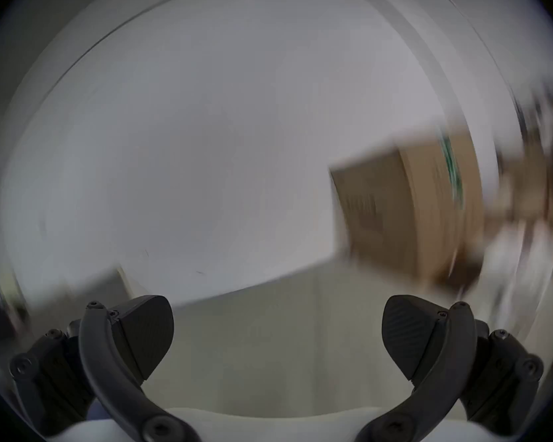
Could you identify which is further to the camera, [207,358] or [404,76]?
[404,76]

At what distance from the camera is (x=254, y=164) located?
3.341 feet

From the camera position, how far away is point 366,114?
1041mm

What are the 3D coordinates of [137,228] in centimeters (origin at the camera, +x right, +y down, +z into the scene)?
(-88.2, 6.2, 98.4)

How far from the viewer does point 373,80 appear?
101.4cm

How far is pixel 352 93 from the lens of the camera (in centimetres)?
101.5

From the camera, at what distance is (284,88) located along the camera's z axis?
3.211 feet

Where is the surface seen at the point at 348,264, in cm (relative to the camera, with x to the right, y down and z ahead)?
(45.1, 27.5, 111.2)

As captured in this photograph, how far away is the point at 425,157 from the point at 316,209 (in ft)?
2.23

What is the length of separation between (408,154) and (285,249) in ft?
2.63

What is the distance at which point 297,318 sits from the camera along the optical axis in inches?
27.26

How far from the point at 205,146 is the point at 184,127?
0.20 m

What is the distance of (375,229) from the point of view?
2.497ft

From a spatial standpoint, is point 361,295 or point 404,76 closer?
point 361,295

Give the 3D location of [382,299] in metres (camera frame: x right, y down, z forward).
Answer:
(0.436, 0.331, 0.655)

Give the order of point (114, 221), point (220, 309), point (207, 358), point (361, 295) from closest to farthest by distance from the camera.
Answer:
point (207, 358) → point (361, 295) → point (220, 309) → point (114, 221)

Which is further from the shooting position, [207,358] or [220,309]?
[220,309]

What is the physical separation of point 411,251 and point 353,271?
0.49m

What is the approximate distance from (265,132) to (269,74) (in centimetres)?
42.4

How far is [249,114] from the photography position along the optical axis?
98.3 centimetres

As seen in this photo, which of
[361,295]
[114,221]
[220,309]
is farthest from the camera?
[114,221]

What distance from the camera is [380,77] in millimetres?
1015

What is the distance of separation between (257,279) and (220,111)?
3.366 ft
